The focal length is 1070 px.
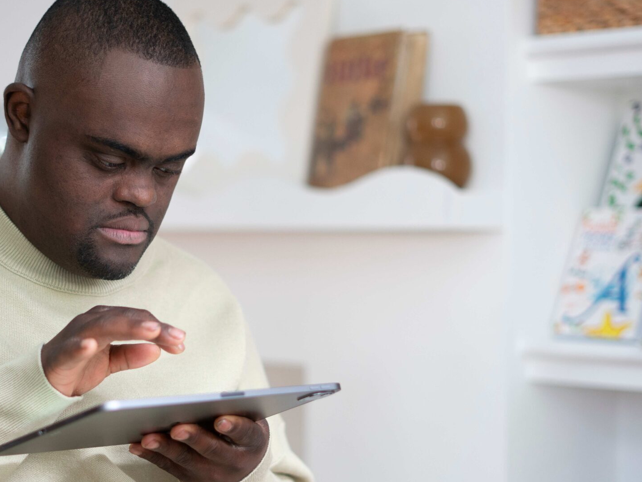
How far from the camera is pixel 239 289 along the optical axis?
1998mm

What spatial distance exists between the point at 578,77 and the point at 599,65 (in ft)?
0.13

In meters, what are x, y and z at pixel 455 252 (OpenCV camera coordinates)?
(0.22, 0.02, 1.76)

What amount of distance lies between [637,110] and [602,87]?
8 centimetres

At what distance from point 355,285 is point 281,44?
18.0 inches

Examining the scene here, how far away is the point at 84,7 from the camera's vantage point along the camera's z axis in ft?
3.54

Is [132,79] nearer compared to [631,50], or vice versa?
[132,79]

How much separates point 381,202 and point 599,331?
401 millimetres

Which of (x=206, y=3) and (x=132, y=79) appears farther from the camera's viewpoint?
(x=206, y=3)

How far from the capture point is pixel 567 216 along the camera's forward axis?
184 centimetres

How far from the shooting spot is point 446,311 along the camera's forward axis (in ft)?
5.82

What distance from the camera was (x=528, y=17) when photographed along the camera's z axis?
177 centimetres

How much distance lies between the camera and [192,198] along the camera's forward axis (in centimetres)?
196

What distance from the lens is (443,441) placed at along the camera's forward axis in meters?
1.78

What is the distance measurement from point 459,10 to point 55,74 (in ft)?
2.91

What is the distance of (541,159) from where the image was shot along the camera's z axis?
178 cm

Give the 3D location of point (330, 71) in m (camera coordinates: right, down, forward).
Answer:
(0.02, -0.30, 1.88)

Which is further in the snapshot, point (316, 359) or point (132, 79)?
point (316, 359)

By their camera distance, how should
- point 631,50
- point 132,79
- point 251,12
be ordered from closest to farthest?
1. point 132,79
2. point 631,50
3. point 251,12

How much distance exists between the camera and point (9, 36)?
2333mm

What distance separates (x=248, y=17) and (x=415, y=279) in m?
0.58

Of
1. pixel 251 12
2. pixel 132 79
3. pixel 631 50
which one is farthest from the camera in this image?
pixel 251 12

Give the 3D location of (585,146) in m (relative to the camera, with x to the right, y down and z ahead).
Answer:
(0.45, -0.16, 1.87)
